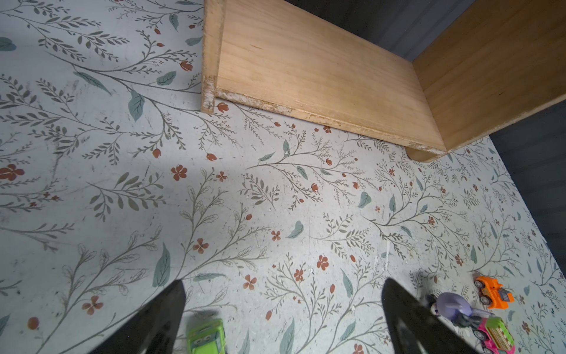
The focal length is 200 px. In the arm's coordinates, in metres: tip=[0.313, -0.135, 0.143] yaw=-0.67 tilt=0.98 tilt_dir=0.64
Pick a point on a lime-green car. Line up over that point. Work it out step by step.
Lime-green car: pixel (205, 338)
Going straight down, the gripper lands at: (235, 288)
Offset right in the picture ~ -0.025 m
Offset up in the picture ~ -0.033 m
Picture right, in the arm's axes = (cos(yaw), sin(yaw)) = (cos(-0.67), sin(-0.67)) = (0.784, -0.621)
Picture up, in the arm's axes = (-sin(yaw), cos(yaw)) = (0.621, 0.784)
Move = offset right * picture right + offset up * picture up = -0.025 * (0.784, -0.621) + (-0.033) * (0.621, 0.784) = (-0.040, -0.010) m
Target = tip + move = (0.313, -0.135) + (-0.040, -0.010) = (0.273, -0.145) m
Length of the move = sqrt((-0.040)**2 + (-0.010)**2) = 0.041 m
Already lined up (within 0.02 m)? 0.041 >= 0.02, so no
